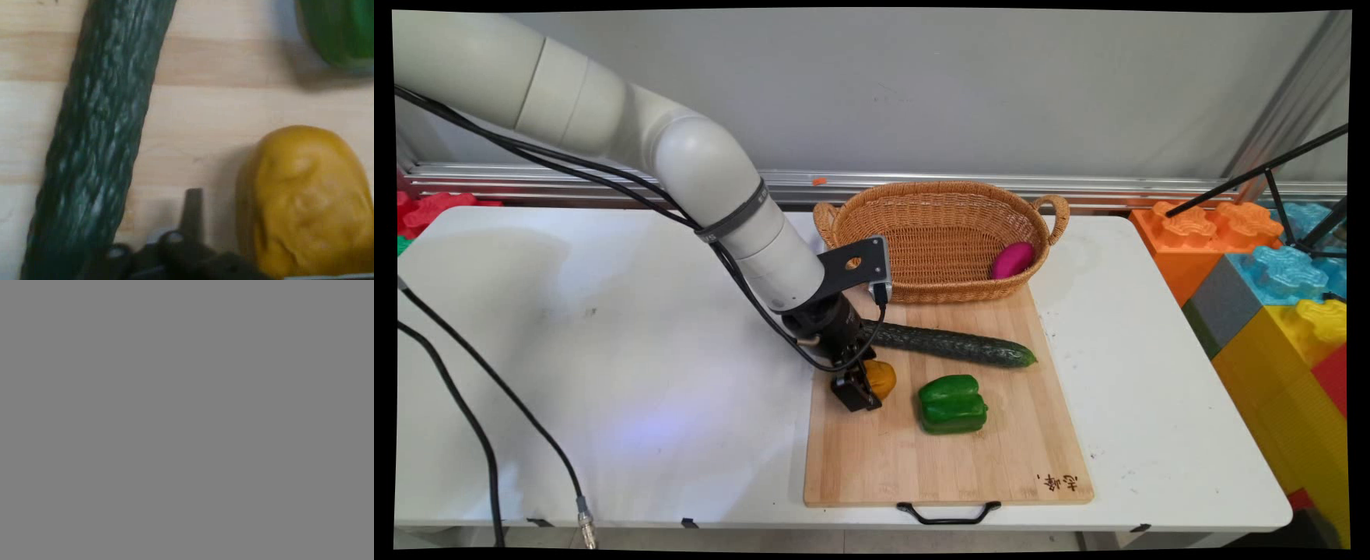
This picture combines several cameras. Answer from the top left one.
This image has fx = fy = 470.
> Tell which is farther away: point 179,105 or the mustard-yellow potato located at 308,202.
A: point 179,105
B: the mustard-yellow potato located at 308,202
A: point 179,105
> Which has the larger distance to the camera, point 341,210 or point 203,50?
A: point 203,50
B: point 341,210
A: point 203,50
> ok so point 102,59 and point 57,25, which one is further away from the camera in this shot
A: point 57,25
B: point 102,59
A: point 57,25
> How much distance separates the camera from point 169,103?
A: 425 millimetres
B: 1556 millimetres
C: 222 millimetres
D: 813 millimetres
C: 222 millimetres
